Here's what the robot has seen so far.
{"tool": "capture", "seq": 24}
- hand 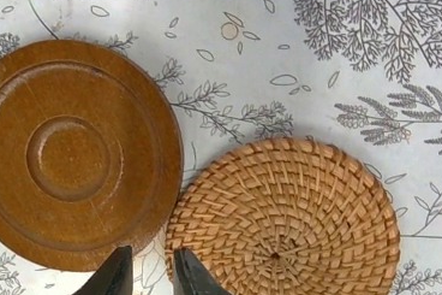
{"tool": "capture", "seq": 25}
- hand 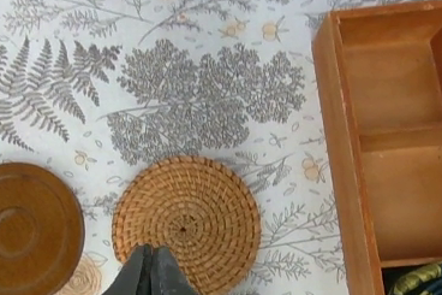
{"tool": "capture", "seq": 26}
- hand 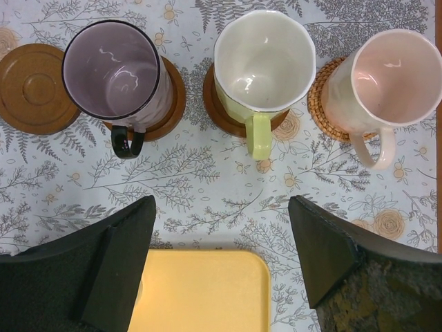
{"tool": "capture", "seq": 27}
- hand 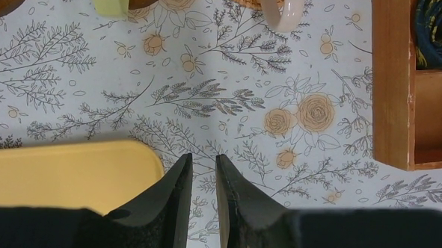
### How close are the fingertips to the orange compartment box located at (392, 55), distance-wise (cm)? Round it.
Roughly 23 centimetres.

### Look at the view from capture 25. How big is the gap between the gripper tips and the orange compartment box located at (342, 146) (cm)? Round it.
Roughly 22 centimetres.

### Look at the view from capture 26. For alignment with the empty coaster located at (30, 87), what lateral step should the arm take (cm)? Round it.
Left 24 centimetres.

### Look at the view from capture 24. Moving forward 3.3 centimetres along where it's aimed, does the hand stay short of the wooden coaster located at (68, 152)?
Yes.

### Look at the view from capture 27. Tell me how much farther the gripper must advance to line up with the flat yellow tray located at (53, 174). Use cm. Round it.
Roughly 6 centimetres.

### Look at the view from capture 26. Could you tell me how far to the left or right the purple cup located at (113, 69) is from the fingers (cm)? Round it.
Left 13 centimetres.

